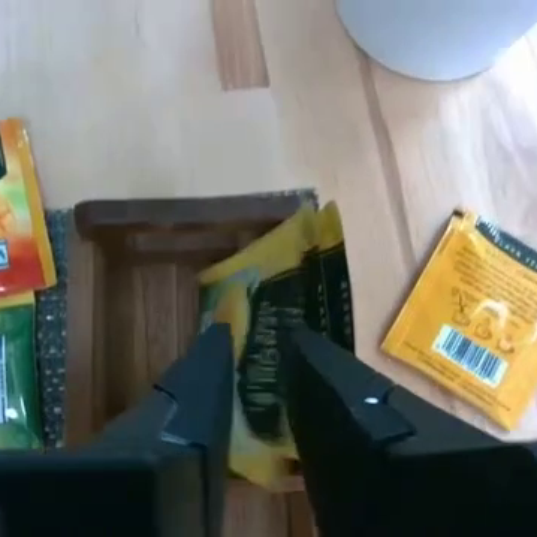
Would swinging the camera right bring the brown wooden tray located at (141, 241) closer to the middle of the image?
[A] yes
[B] no
B
To remove the part of the brown wooden tray located at (141, 241) from the shot by discarding one half, right or left, which half goes?
[A] right
[B] left
B
Which image half, right or left, should the arm drop a lid in so it is on the other side from the yellow tea sachet located at (477, 329)?
[A] right
[B] left
B
